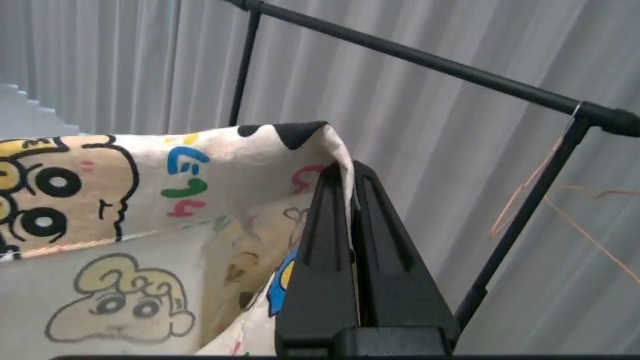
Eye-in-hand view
**What is the depth value of the surface at column 172, row 120?**
1.8 m

**Quick one: the surface at column 345, row 79 or the surface at column 23, row 31, which is farther out from the camera?**
The surface at column 23, row 31

**Of the surface at column 508, row 20 and the surface at column 62, row 113, which lies nearer to the camera?**
The surface at column 508, row 20

**If I drew a straight line from the surface at column 23, row 31 to the surface at column 533, row 21, how long would it be?**
3.3 m

**Range to the surface at column 126, row 19?**
1.8 m

**For this image, determine the depth of the surface at column 533, row 21.**
1.0 m

**For the log: distance between the surface at column 508, row 20 and the surface at column 172, row 120?**
1.7 m

